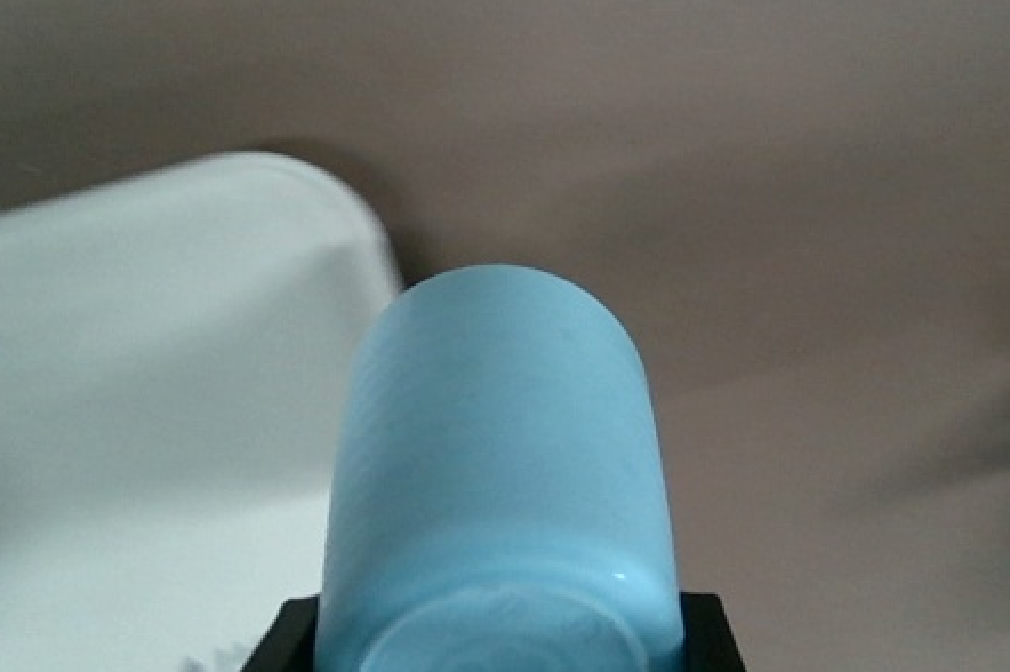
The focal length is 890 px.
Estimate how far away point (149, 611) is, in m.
0.294
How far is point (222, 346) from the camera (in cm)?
26.2
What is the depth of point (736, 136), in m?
0.269
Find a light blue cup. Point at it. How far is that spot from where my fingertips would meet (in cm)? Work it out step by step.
Where the fingertips would meet: pixel (504, 635), depth ≈ 16.4 cm
Light blue cup: pixel (499, 645), depth ≈ 12.6 cm
Forward = object depth - fingertip depth = 12.6 - 16.4 = -3.8 cm
Right of the fingertips ≈ 0.2 cm
Down from the fingertips ≈ -1.3 cm
Distance = √(forward² + right² + down²) = √((-3.8)² + 0.2² + (-1.3)²) = 4.0 cm
